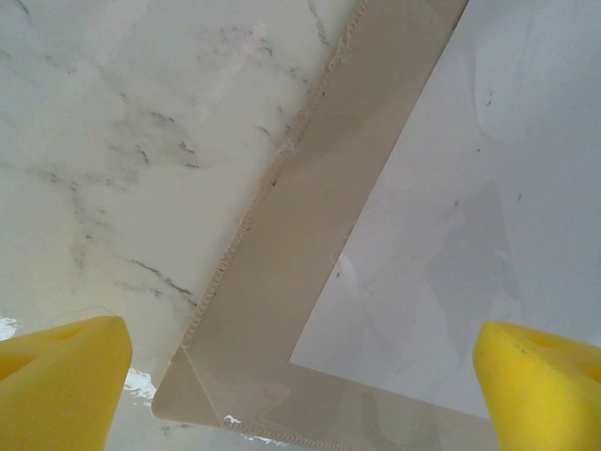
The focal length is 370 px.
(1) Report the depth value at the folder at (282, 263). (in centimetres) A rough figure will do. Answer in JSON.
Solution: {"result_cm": 13}
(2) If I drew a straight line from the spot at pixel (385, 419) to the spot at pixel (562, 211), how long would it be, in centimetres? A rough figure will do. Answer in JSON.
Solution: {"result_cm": 13}
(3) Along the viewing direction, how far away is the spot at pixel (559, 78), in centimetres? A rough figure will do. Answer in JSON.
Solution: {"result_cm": 16}
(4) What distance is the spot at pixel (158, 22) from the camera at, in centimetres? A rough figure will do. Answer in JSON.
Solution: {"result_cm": 10}
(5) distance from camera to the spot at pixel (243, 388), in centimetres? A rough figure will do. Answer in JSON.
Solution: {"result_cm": 13}
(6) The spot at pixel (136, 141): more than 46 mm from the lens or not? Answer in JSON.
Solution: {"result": true}
